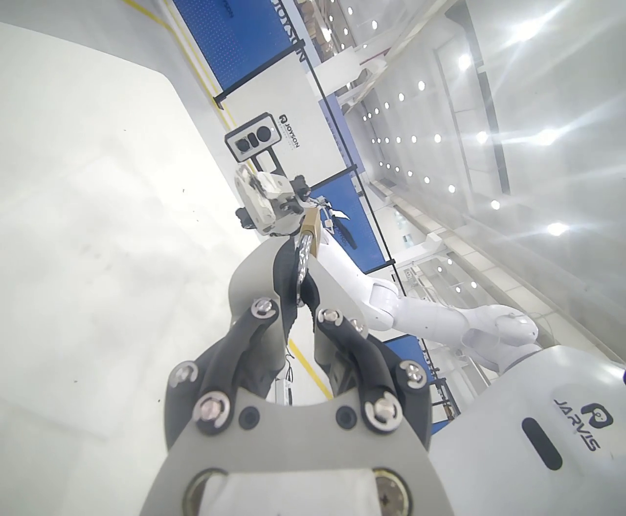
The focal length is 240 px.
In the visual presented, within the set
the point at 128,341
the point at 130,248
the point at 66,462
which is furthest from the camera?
the point at 130,248

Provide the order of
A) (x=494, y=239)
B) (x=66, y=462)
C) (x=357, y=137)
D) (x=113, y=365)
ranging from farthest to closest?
(x=357, y=137)
(x=494, y=239)
(x=113, y=365)
(x=66, y=462)

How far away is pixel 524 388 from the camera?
1.103 ft

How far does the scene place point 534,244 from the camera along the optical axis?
4156 mm

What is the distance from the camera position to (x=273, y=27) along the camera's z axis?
2283mm

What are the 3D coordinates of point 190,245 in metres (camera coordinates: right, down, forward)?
(-0.207, -0.023, 0.421)

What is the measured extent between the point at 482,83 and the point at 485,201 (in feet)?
7.242

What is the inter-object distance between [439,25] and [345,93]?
2327mm

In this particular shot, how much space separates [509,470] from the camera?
0.944ft

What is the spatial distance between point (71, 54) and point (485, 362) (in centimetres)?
94.3

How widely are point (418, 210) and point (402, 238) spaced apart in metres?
0.954

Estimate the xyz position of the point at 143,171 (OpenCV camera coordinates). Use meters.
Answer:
(-0.265, -0.142, 0.374)

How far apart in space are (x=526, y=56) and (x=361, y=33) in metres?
3.470

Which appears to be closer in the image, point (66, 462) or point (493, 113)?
point (66, 462)

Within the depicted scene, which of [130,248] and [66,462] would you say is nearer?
[66,462]

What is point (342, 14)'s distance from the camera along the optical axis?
193.11 inches

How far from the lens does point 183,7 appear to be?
220.6 cm

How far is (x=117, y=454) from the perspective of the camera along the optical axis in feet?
0.679

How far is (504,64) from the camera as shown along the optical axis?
3216mm

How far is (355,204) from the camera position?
314.9cm

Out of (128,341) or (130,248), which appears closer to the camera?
(128,341)

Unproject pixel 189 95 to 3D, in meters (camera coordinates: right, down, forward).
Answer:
(-1.109, -1.570, 2.182)

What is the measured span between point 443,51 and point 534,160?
2.536 m
